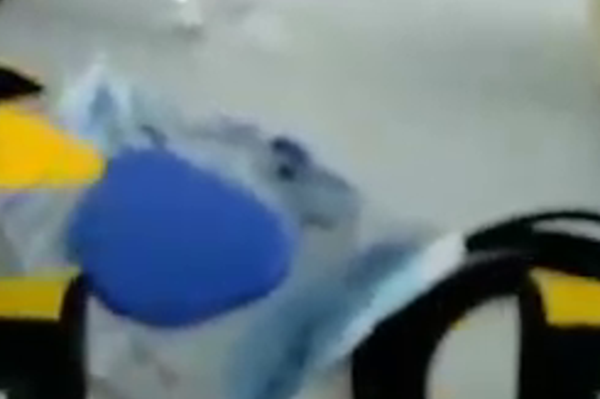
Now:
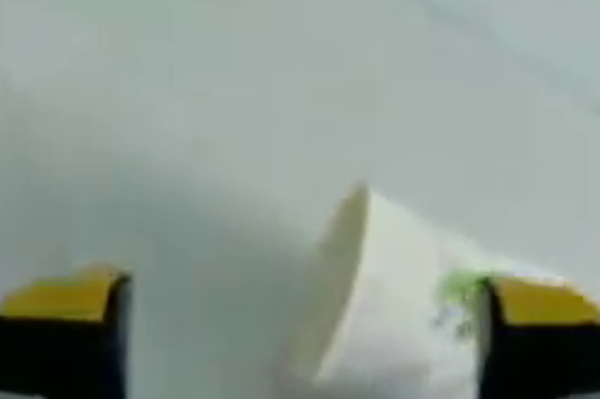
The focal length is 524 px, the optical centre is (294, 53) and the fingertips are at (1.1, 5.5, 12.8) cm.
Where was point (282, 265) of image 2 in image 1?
[568, 50]
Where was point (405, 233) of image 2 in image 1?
out of view
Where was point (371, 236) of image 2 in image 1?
out of view
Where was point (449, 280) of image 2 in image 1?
out of view
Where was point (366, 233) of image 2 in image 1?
out of view
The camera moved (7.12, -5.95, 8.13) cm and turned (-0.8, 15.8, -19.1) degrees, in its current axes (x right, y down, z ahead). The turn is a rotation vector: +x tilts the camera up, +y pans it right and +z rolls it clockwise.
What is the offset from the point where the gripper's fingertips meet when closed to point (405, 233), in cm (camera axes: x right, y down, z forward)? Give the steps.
Same point in image 1: out of view, so can't triangulate
Depth by eye ≈ 14.3 cm
Right of the camera ≈ 3.2 cm
Down from the camera ≈ 5.2 cm
Offset = (right, down, depth) - fingertips = (3.2, 5.2, 14.3) - (1.1, 5.5, 12.8) = (2.1, -0.3, 1.5) cm
Between the fingers? no
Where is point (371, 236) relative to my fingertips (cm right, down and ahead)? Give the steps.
Same point in image 1: out of view, so can't triangulate
Depth by eye ≈ 13.7 cm
Right of the camera ≈ 2.1 cm
Down from the camera ≈ 5.0 cm
Offset = (right, down, depth) - fingertips = (2.1, 5.0, 13.7) - (1.1, 5.5, 12.8) = (1.0, -0.5, 0.9) cm
Between the fingers? maybe
